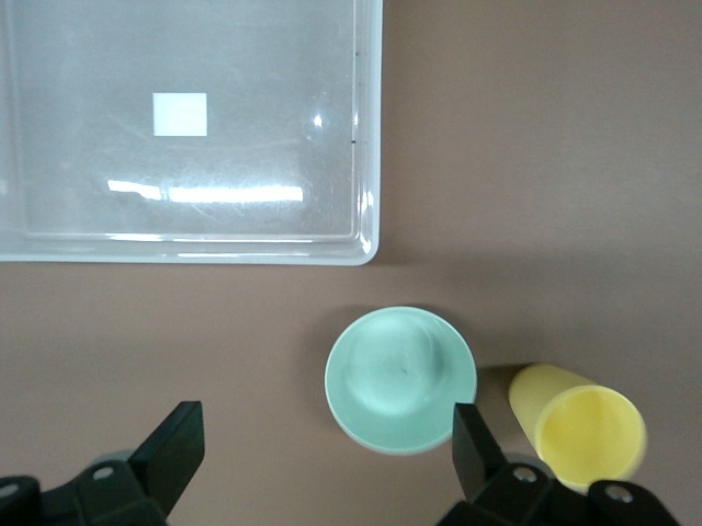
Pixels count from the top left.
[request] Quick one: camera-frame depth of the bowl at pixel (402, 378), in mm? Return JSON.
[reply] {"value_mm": 381}
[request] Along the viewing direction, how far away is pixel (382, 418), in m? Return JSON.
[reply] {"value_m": 0.374}
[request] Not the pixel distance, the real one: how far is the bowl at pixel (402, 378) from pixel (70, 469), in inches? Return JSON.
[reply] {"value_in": 12.4}
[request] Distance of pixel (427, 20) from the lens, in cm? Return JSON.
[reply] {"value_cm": 35.2}
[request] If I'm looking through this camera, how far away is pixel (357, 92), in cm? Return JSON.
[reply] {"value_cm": 35.7}
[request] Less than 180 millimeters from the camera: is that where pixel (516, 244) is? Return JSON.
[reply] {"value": false}
